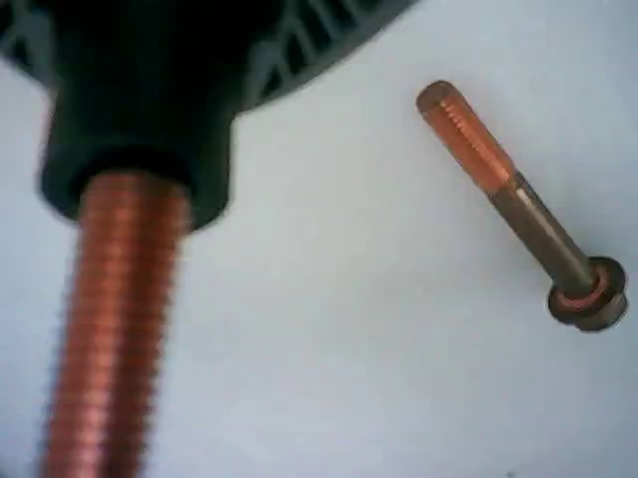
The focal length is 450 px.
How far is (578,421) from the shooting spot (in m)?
0.22

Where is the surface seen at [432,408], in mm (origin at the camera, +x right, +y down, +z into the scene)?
(57, 84, 217)

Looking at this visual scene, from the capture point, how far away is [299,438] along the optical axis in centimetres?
20.3

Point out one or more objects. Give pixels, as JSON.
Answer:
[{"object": "black sleeve", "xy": [139, 149]}, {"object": "loose bolt", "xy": [519, 209]}]

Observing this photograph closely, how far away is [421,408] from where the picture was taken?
0.710ft

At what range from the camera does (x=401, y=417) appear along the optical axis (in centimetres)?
21.3

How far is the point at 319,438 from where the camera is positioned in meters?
0.20

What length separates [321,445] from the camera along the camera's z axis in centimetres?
20.2

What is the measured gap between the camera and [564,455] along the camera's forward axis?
8.06 inches

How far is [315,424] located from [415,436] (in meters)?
0.05

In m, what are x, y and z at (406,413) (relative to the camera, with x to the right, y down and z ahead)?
(0.044, 0.086, 0.214)

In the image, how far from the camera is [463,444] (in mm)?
206
